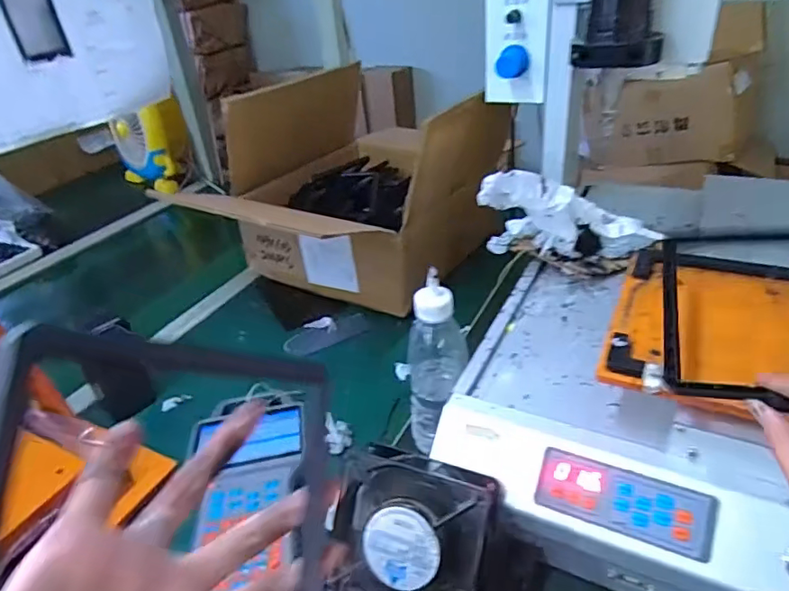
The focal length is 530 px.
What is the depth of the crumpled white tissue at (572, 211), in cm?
59.7
